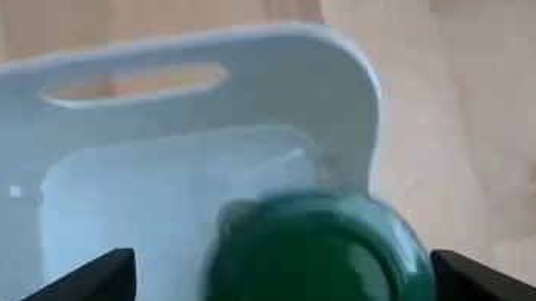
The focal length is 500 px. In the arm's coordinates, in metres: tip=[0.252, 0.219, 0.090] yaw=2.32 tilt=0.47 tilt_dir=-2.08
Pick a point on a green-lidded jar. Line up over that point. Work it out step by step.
Green-lidded jar: pixel (318, 297)
Spot straight below the gripper: (282, 266)
Gap right in the image ≈ 0.008 m
Gap up in the image ≈ -0.003 m
Image right, in the arm's axes = (cos(yaw), sin(yaw)) = (cos(2.32), sin(2.32)) = (-0.681, 0.732)
Image up, in the arm's axes = (-sin(yaw), cos(yaw)) = (-0.732, -0.681)
Move = gap right · image right + gap up · image up = 0.008 · (-0.681, 0.732) + (-0.003) · (-0.732, -0.681) = (-0.003, 0.008) m
Goal = tip + move = (0.252, 0.219) + (-0.003, 0.008) = (0.249, 0.227) m
Distance to move = √((-0.003)² + 0.008²) = 0.009 m
Lined up to begin with (within 0.02 m)? 0.009 < 0.02, so yes
